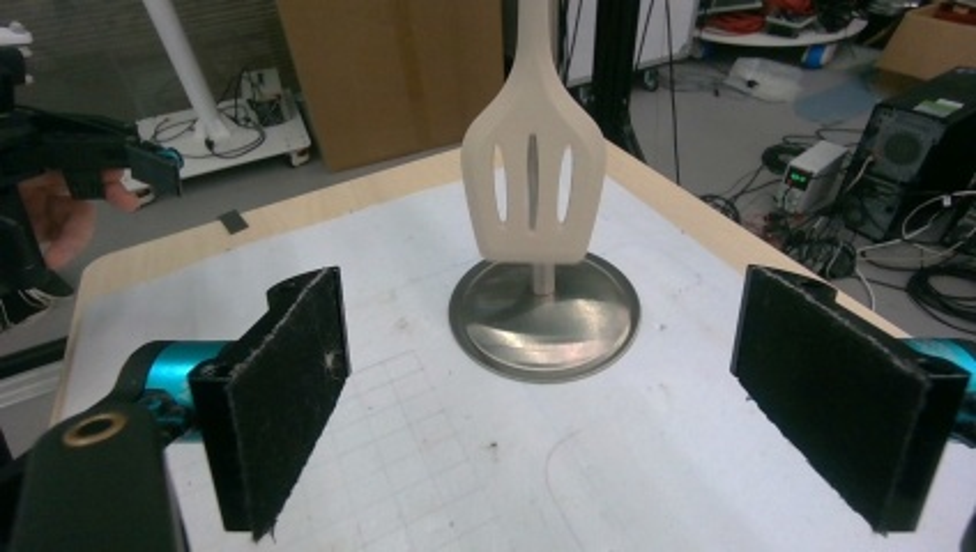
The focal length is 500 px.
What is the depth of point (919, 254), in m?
1.36
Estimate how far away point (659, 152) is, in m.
1.90
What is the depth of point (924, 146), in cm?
121.6
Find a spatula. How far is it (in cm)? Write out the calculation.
Position in the image: (532, 125)
Endpoints: (463, 147), (604, 147)
Apparent span = 604 − 463 = 141 px
True span ≈ 7.9 cm
Distance = focal length × true span ÷ apparent span = 500 × 7.9 ÷ 141 = 28.0 cm
